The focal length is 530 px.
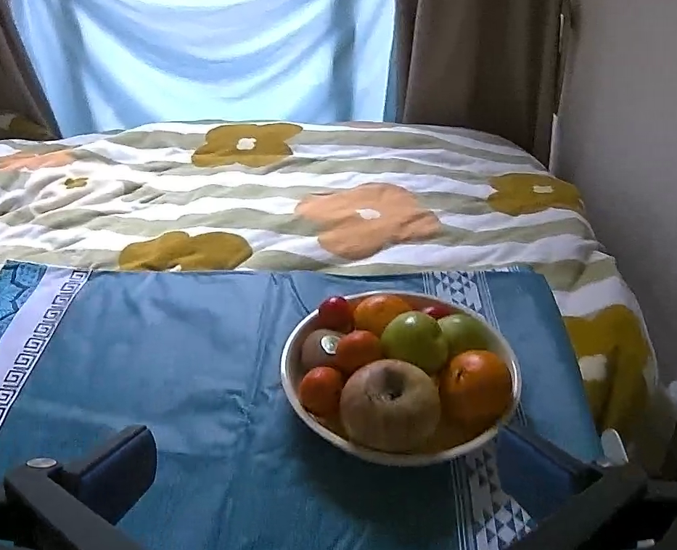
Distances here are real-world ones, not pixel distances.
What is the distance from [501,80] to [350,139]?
1.866 feet

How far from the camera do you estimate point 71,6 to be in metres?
1.520

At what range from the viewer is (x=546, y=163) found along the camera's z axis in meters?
1.609

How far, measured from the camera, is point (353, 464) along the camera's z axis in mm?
398

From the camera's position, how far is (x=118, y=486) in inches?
3.93

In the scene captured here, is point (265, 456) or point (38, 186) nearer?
point (265, 456)

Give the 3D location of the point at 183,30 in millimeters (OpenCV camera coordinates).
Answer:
(-504, -812, 1609)

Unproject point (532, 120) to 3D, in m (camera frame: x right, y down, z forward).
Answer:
(0.615, -0.496, 1.598)

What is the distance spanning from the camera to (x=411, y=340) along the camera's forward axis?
1.379ft

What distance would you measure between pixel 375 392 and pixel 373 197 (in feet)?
2.696

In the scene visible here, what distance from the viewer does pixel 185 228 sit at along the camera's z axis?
105.4 centimetres

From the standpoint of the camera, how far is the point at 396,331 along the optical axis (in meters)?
0.429

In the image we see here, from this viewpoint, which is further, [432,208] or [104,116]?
[104,116]

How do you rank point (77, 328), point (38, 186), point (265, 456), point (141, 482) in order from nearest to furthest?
point (141, 482) < point (265, 456) < point (77, 328) < point (38, 186)

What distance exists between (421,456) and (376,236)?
2.321 feet

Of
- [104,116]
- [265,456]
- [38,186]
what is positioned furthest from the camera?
[104,116]

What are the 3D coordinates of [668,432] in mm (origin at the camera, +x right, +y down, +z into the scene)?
(569, 261, 774)

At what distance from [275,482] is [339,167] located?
987 millimetres

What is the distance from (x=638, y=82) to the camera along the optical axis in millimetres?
1070

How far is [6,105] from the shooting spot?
162.9cm

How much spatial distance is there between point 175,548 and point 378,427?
0.549 ft

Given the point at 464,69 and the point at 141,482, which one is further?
the point at 464,69

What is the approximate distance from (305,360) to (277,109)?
1482 millimetres
